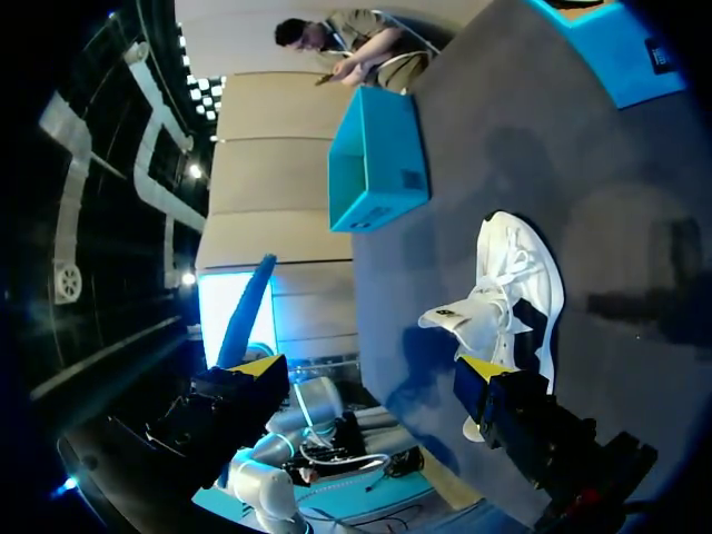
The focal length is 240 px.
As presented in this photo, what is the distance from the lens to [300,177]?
2166mm

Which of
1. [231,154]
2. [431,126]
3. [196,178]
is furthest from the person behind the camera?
[196,178]

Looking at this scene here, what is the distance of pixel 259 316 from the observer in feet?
5.626

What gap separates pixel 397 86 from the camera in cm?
86.5

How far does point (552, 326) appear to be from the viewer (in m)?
0.219

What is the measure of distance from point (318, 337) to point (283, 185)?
1.537 metres

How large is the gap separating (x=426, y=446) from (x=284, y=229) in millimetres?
2008

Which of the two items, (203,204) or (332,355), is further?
(203,204)

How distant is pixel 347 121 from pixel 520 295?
60.6 cm

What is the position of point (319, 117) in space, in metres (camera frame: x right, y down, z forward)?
(-0.562, -1.693, 2.085)

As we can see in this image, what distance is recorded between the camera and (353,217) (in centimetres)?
59.2

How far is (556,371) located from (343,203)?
75.2 cm

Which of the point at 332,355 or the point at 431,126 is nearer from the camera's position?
the point at 431,126

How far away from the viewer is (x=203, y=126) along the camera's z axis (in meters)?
3.678

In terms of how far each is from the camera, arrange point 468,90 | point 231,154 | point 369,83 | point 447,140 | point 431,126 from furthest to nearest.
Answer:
point 231,154
point 369,83
point 431,126
point 447,140
point 468,90

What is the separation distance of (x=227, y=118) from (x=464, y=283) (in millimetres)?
2702

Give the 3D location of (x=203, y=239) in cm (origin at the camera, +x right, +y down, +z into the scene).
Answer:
(-154.2, -31.1, 172.4)

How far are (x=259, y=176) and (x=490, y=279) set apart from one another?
7.862ft

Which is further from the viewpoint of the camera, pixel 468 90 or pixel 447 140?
pixel 447 140

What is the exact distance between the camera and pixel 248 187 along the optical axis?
1998 millimetres

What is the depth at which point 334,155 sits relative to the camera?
761 millimetres

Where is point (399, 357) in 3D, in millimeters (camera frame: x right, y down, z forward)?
(82, 244, 648)

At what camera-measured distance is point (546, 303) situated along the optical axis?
0.690ft
